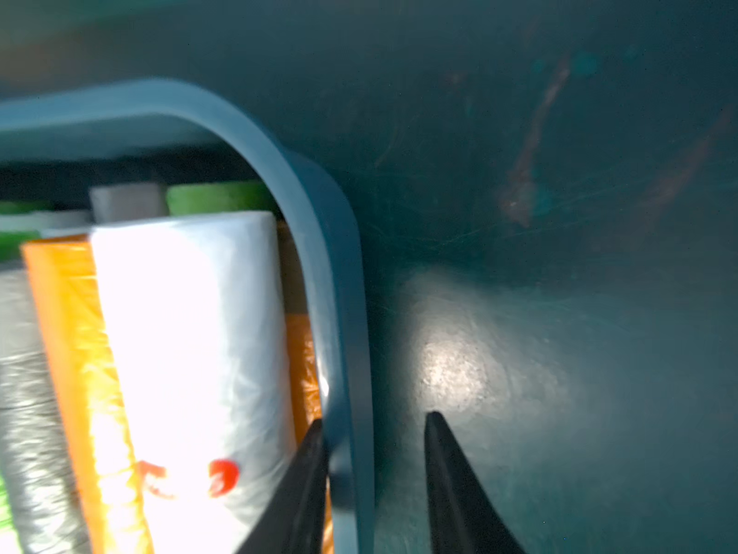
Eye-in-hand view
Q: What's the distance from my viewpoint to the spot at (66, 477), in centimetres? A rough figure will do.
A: ~12 cm.
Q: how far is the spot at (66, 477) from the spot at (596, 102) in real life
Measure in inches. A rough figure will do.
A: ~10 in.
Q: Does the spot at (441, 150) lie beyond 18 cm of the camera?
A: Nope.
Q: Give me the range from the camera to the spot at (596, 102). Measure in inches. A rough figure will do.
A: ~4 in.
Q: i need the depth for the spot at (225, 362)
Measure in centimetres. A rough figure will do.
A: ~8 cm.
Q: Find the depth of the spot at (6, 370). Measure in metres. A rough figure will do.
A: ~0.11 m.
